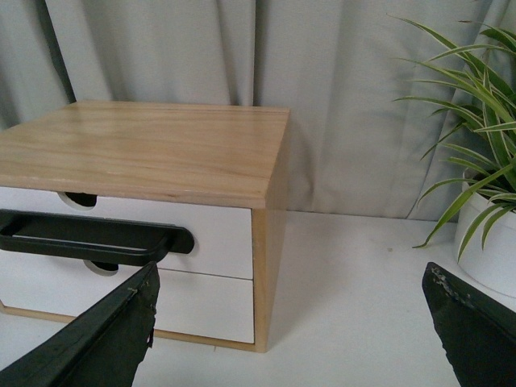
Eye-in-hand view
**left shift needed to align gripper with the drawer at (221, 229)? Return a boolean.**
True

**Measure the sideways offset of the black handle at (118, 242) from the jaws. No need to be exact.**
Left: 129 mm.

